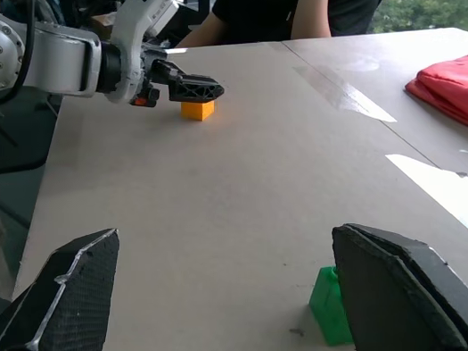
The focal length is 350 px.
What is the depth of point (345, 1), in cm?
78.4
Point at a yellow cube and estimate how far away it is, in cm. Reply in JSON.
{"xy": [191, 110], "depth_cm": 41.8}
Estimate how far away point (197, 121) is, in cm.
41.9
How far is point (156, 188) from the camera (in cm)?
32.5
